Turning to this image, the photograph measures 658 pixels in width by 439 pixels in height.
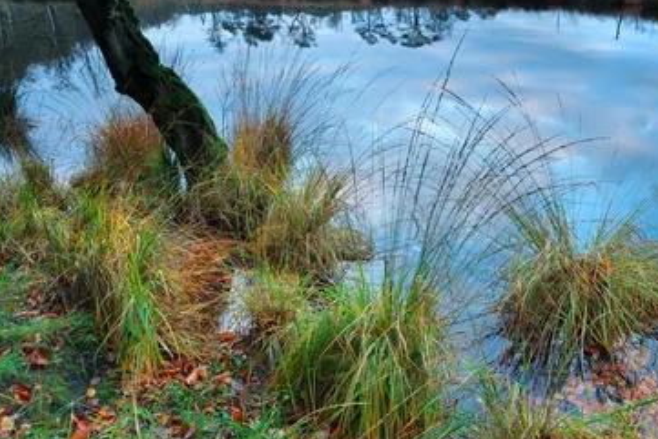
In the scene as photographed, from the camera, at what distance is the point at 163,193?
4.83 metres

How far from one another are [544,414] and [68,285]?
265 centimetres

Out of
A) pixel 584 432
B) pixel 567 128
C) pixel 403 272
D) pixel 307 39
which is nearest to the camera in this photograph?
pixel 584 432

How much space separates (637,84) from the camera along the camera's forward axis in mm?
10398

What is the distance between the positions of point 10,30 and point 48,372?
19872 millimetres

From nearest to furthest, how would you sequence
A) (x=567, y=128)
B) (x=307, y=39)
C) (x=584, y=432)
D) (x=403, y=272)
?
1. (x=584, y=432)
2. (x=403, y=272)
3. (x=567, y=128)
4. (x=307, y=39)

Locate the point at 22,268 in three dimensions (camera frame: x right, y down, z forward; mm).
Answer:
(-1793, 279, 3679)

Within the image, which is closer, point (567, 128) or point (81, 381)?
point (81, 381)

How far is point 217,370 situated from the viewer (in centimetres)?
295

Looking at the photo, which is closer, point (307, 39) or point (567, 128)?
point (567, 128)

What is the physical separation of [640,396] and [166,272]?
263 centimetres

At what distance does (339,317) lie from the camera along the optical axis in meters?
2.64

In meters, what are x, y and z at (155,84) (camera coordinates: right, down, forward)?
(-1.39, -1.11, 4.77)

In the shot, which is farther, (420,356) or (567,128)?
(567,128)

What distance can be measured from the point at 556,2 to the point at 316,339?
3114 cm

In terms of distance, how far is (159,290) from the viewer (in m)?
3.28

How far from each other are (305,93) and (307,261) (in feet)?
9.00

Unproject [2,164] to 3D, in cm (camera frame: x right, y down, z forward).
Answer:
(-339, -60, 647)

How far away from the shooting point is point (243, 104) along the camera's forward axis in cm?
536

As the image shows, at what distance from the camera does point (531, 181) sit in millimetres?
4011

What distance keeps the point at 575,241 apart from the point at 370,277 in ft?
4.47

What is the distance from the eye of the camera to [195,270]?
12.1 feet

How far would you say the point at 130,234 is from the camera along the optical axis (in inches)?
133
